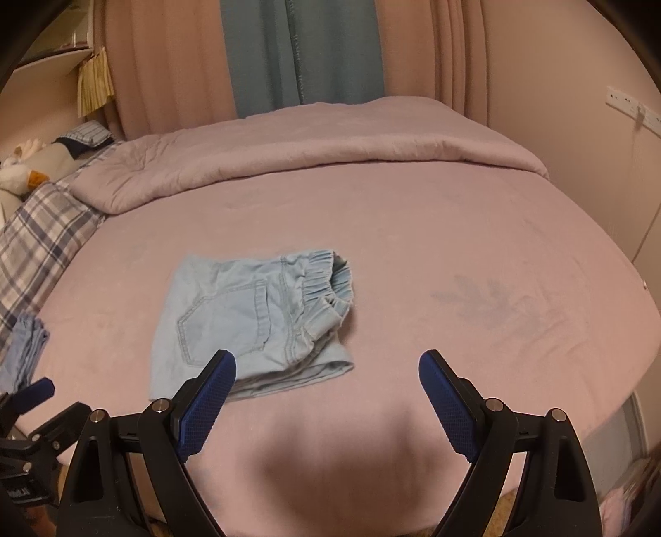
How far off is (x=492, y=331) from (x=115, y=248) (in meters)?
0.79

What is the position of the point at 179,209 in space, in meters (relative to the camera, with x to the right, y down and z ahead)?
(-0.394, -0.195, 0.562)

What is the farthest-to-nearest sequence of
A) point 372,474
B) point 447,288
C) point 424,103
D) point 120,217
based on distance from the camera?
1. point 424,103
2. point 120,217
3. point 447,288
4. point 372,474

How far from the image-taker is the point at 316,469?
0.17 metres

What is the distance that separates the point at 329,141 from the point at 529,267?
0.54 metres

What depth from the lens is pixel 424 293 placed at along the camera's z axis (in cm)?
29.9

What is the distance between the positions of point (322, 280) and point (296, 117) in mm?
973

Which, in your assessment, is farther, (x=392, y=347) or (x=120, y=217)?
(x=120, y=217)

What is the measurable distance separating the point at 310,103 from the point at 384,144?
0.80 m

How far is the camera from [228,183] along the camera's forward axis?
0.62m

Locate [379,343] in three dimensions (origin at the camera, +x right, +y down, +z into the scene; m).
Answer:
(0.051, 0.062, 0.258)

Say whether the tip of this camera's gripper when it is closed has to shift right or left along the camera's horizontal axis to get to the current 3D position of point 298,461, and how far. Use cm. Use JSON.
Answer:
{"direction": "left", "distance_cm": 2.8}

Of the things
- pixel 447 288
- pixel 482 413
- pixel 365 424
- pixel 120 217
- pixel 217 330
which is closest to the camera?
pixel 482 413

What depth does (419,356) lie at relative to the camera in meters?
0.24

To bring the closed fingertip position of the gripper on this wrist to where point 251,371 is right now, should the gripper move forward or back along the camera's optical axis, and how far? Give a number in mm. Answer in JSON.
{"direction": "forward", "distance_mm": 76}

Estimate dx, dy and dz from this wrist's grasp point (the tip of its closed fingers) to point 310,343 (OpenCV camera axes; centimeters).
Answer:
(-1.8, 1.3, 7.8)

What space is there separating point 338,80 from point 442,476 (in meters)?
1.48

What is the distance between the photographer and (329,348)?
0.23m

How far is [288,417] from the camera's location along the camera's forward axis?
0.21 meters

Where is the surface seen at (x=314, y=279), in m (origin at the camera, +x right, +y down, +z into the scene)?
(-0.016, -0.004, 0.254)

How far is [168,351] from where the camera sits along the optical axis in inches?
9.55

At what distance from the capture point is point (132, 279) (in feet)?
1.25

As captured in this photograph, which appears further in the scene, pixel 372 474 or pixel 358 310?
pixel 358 310

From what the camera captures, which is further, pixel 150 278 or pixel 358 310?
pixel 150 278

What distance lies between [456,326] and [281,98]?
1344mm

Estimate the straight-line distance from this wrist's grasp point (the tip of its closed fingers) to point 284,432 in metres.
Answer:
0.13

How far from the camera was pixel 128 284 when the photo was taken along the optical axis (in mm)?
373
